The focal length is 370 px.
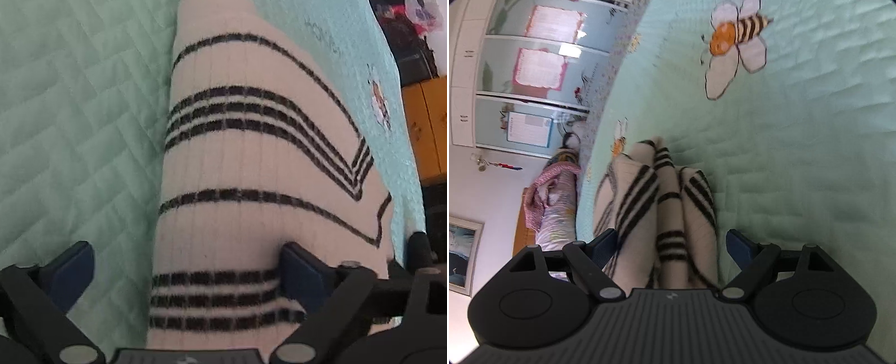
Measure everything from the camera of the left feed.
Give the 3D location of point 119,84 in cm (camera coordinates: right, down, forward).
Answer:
(-5.1, -4.8, 17.2)

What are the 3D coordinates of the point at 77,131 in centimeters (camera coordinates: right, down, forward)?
(-6.2, -2.1, 14.8)

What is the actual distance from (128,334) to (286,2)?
0.40 meters

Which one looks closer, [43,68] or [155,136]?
[43,68]

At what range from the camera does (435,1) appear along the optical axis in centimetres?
184.4

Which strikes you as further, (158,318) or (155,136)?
(155,136)

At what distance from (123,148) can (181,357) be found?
4.76 inches

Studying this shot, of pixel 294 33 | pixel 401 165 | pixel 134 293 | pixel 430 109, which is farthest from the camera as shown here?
pixel 430 109

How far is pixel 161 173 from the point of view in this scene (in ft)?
0.60

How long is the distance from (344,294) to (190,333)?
7.1 centimetres

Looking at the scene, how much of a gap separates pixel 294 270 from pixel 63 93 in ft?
0.39

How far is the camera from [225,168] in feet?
0.50

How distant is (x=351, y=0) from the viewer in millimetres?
757

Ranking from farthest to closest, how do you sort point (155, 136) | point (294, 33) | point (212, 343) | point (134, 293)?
1. point (294, 33)
2. point (155, 136)
3. point (134, 293)
4. point (212, 343)

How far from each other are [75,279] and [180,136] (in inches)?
3.15

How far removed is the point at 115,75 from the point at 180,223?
3.17 inches

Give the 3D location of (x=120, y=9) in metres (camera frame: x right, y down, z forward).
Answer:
(-0.055, -0.095, 0.182)

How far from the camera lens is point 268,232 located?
0.15 m

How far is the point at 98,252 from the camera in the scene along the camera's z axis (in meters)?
0.15

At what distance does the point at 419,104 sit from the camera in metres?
1.42

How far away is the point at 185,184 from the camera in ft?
0.50

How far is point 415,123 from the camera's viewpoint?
1.41m

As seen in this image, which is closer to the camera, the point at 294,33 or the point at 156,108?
the point at 156,108
